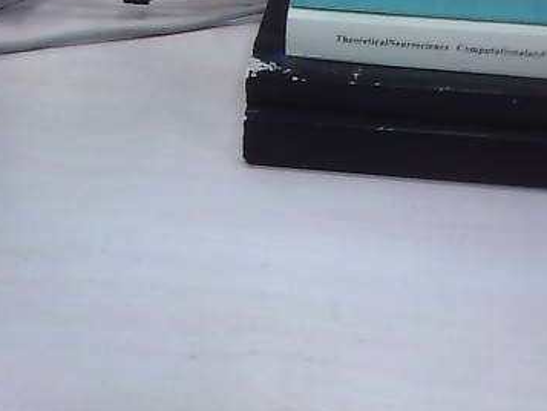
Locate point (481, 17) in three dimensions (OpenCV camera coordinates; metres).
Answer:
(0.110, -0.099, 0.372)

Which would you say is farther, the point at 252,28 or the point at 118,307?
the point at 252,28

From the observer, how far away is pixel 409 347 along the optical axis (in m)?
0.276

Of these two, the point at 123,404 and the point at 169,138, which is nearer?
the point at 123,404

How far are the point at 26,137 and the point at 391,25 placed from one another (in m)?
0.212

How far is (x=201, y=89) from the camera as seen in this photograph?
460 mm

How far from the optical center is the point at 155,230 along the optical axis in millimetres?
334

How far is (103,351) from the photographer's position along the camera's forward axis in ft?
0.886

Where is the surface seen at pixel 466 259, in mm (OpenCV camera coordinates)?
(90, 25, 323)

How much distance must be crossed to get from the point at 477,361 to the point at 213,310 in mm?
109

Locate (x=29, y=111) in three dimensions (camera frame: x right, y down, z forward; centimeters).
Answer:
(-14.6, -5.6, 42.9)

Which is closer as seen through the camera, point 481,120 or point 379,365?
point 379,365

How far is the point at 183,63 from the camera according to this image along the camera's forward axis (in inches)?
19.42

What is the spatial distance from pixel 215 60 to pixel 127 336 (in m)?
0.269

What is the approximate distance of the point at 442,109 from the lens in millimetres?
368

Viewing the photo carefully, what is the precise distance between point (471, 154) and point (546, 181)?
44 millimetres

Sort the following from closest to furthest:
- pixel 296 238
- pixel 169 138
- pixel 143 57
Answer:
pixel 296 238 < pixel 169 138 < pixel 143 57

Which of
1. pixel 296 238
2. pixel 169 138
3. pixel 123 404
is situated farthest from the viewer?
pixel 169 138

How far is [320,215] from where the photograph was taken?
349 millimetres

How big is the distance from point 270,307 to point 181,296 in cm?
3.8

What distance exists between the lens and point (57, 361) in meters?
0.266

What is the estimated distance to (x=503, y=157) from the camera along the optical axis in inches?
14.48

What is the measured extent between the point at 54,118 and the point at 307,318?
8.61 inches
